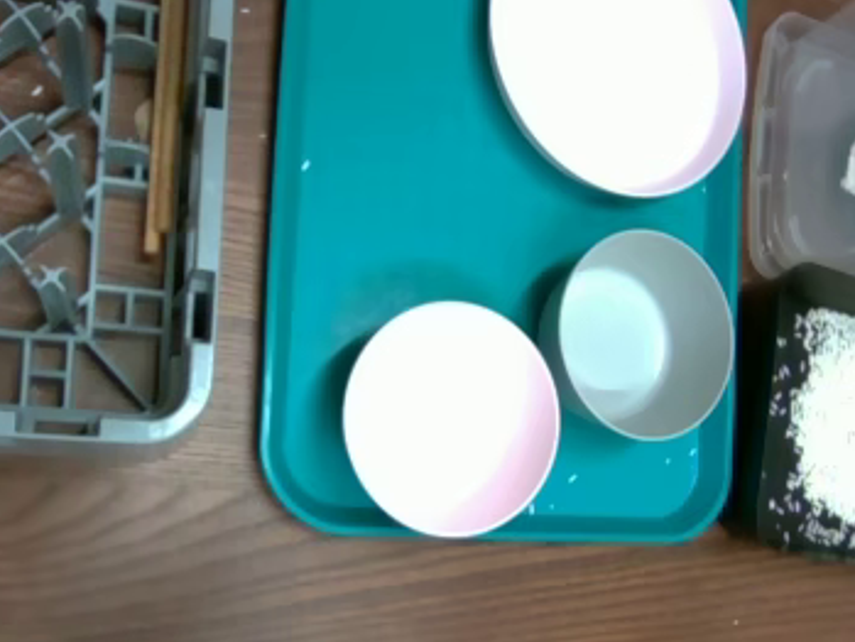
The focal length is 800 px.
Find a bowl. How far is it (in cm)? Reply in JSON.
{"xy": [449, 393], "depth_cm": 43.4}
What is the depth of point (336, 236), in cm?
43.9
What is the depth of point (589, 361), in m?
0.485
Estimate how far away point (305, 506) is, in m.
0.421
